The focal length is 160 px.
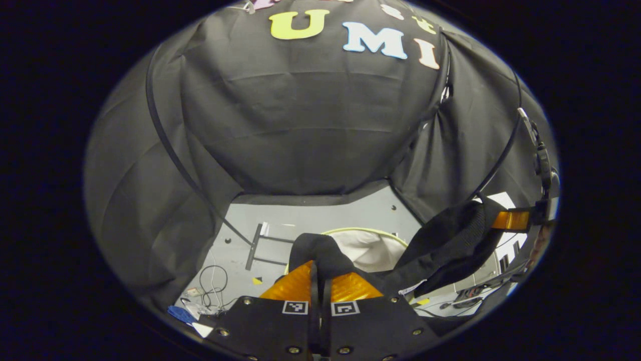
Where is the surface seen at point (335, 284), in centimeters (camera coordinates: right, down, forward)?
(1.0, 8.0, 9.0)

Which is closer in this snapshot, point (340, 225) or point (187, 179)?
point (187, 179)

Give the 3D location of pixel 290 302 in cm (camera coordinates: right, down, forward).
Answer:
(-1.7, 7.5, 6.3)

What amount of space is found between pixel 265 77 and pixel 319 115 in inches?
12.77

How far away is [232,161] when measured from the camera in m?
0.78

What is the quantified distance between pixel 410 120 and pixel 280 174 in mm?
795

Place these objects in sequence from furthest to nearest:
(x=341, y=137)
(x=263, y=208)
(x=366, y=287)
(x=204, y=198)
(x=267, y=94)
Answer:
(x=263, y=208) → (x=341, y=137) → (x=267, y=94) → (x=204, y=198) → (x=366, y=287)

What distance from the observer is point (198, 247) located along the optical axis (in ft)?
2.02

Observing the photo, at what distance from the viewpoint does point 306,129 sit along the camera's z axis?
0.71 metres

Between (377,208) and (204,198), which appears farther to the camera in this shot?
(377,208)

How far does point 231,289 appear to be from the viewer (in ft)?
1.80

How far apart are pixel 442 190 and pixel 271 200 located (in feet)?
3.97

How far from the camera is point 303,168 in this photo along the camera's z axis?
869mm

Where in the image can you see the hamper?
(370, 248)

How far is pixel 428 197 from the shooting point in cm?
95.1

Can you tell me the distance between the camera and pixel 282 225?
2.832 ft

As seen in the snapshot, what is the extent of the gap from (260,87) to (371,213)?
978 mm

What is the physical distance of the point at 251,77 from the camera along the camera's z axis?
1.667 feet

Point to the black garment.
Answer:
[440,250]
